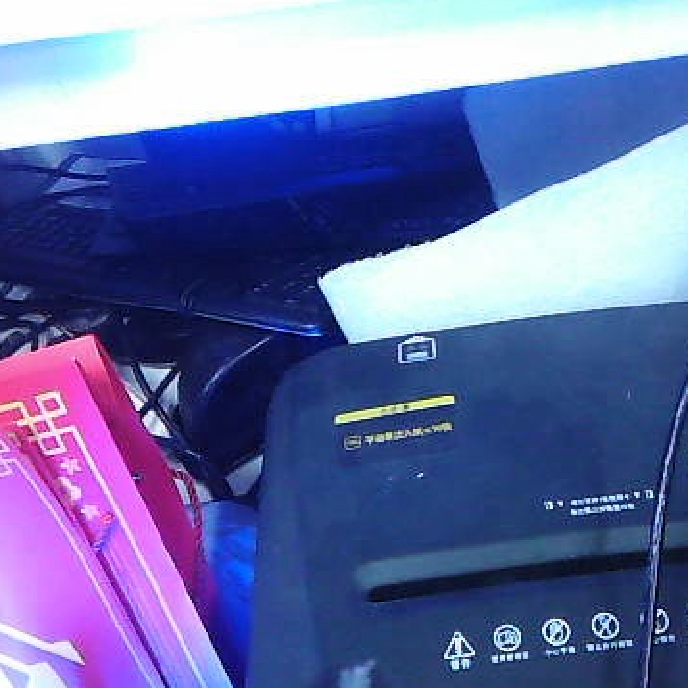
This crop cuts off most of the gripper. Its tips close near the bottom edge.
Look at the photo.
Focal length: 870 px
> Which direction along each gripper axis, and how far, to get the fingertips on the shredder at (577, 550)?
Go 7.1 cm to the right, 21.4 cm down and 23.2 cm forward.
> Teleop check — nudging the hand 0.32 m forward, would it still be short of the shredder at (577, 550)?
No.
